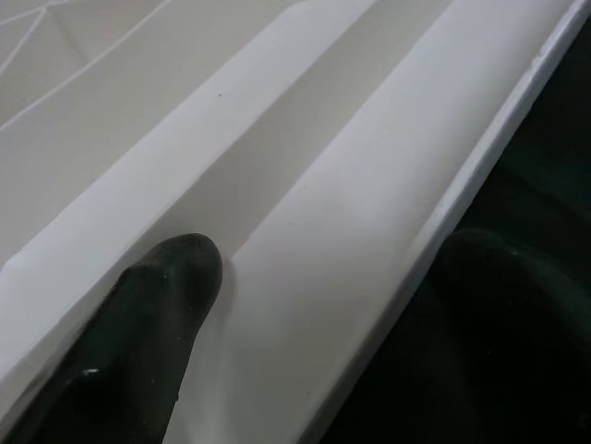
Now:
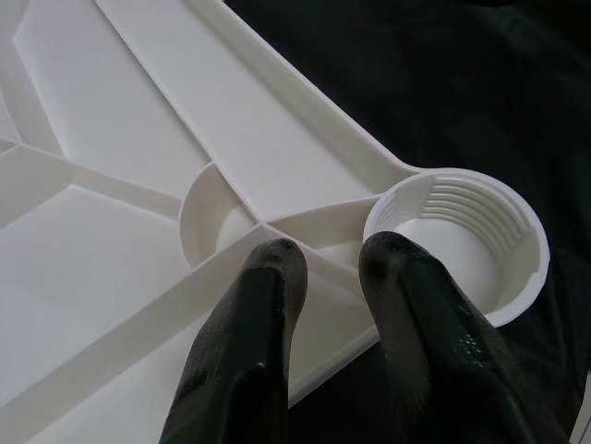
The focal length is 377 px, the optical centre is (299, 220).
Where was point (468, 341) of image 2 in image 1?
on the gripper
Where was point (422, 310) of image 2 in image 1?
on the gripper
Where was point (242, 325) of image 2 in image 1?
on the gripper
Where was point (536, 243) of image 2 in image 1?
out of view
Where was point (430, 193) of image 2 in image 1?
out of view
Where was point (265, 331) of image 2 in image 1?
on the gripper
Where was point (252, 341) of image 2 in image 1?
on the gripper
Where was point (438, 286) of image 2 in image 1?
on the gripper
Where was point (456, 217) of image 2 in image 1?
out of view
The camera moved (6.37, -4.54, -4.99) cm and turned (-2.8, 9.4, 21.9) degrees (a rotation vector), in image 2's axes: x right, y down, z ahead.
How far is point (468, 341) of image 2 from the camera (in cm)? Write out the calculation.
Match in image 1: it moves with the camera, so can't triangulate
Depth ≈ 6.0 cm
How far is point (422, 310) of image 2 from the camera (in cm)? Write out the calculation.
Match in image 1: it moves with the camera, so can't triangulate
Depth ≈ 6.6 cm
